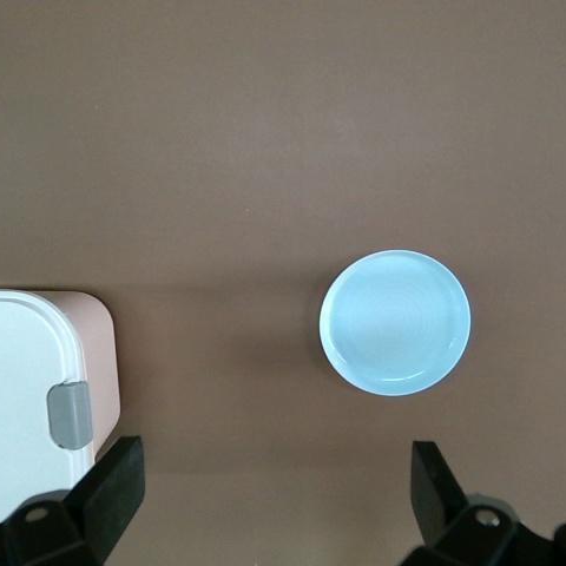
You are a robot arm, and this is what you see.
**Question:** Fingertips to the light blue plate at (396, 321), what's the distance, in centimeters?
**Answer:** approx. 43 cm

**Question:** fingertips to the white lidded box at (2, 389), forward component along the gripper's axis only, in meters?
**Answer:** approx. 0.26 m

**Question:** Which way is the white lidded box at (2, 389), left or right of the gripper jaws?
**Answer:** left

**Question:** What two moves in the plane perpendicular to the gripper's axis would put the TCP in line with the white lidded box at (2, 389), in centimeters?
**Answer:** 28 cm left; 7 cm down

